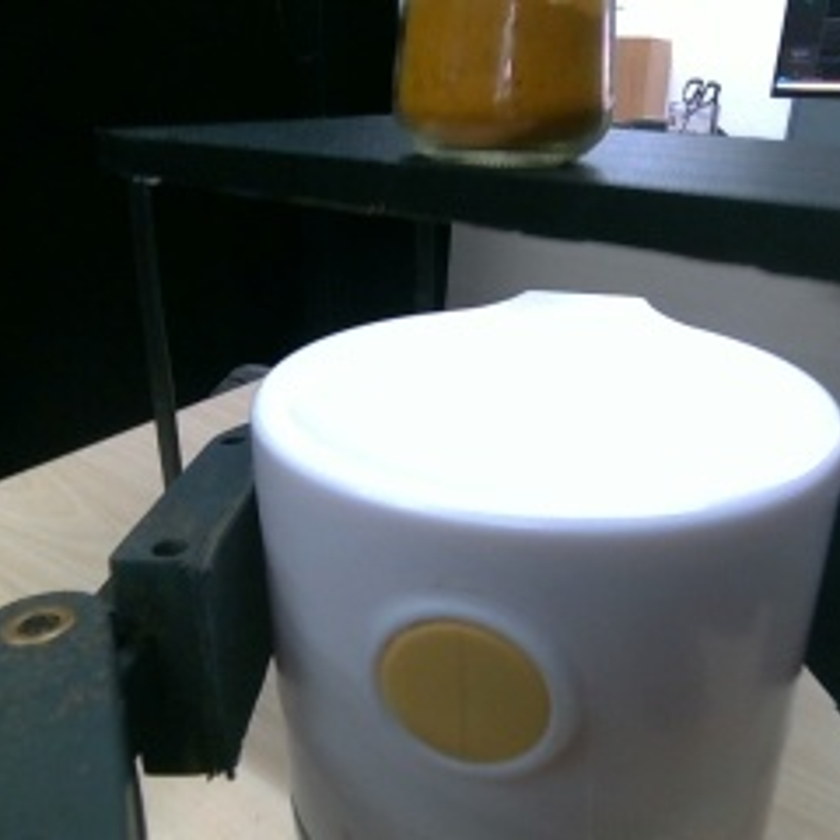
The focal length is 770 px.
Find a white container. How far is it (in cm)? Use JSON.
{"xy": [551, 463], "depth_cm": 6.5}
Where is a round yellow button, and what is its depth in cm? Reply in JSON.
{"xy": [463, 684], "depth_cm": 6.2}
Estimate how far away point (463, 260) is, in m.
1.91
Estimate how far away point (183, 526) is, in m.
0.08
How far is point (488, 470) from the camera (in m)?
0.06
